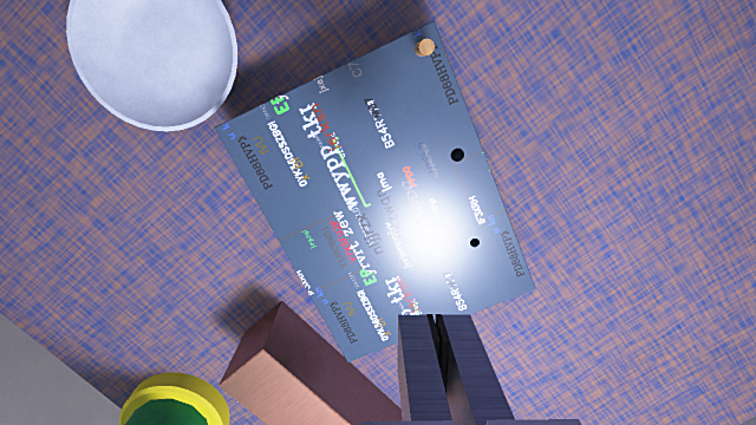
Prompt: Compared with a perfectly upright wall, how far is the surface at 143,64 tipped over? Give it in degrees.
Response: 90 degrees

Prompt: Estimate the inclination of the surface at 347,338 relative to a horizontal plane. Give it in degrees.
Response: 0 degrees

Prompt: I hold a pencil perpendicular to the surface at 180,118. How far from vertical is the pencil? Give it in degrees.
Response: 52 degrees

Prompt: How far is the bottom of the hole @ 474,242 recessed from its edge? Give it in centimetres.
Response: 1 centimetre

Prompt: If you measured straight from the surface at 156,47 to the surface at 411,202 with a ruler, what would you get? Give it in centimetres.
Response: 20 centimetres

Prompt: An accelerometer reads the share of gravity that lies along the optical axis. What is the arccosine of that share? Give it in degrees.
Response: 18 degrees

